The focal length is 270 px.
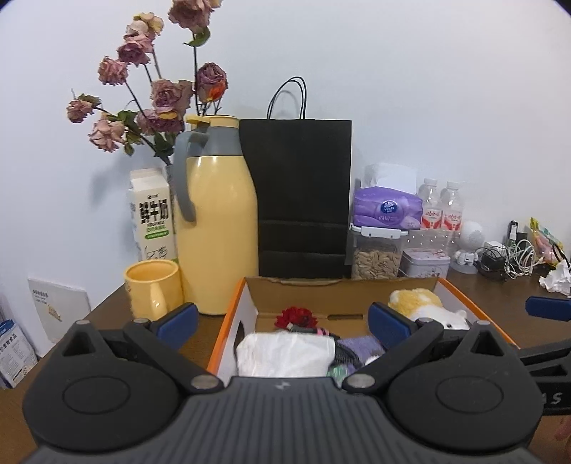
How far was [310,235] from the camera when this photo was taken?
51.8 centimetres

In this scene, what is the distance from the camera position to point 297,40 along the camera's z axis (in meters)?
0.50

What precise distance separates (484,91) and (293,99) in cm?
54.7

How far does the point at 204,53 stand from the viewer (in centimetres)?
51.7

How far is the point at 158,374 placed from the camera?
5.8cm

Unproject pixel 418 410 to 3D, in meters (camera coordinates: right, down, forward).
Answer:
(0.030, 0.038, 0.044)

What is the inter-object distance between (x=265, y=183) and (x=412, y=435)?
494 millimetres

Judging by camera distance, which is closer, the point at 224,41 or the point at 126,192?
the point at 224,41

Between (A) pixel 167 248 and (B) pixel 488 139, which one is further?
(B) pixel 488 139

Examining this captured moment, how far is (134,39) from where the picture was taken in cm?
29.0

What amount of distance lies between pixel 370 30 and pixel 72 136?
889 millimetres

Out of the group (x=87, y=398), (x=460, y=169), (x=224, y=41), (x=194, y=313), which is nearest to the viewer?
(x=87, y=398)

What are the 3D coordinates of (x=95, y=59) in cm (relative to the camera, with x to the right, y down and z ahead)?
(-56.6, -53.9, 51.1)

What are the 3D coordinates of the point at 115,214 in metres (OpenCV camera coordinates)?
(-0.474, -0.069, 0.643)

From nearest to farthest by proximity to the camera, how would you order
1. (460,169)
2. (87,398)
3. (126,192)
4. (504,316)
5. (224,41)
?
(87,398)
(504,316)
(224,41)
(460,169)
(126,192)

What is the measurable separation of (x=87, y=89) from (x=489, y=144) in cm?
116.7

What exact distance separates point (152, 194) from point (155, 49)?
0.42 m

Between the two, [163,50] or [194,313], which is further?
[163,50]

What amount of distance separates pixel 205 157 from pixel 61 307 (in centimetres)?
92.6

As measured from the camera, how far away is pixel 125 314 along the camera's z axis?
1.256 feet

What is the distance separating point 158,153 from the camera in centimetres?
47.0

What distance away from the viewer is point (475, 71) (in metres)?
0.48

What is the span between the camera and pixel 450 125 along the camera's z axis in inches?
21.09
